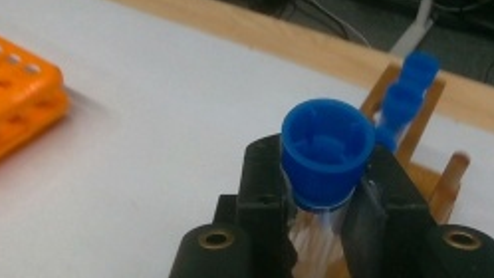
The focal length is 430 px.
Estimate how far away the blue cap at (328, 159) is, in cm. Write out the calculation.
Real size ≈ 2.2 cm
Edges: (328, 100), (328, 207)
Size in pixels = 207 - 100 = 107 px
Depth = focal length * real size / size in pixels = 430 * 2.2 / 107 = 8.8 cm
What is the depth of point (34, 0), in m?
0.476
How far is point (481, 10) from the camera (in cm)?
182.3
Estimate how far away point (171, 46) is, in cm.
42.0
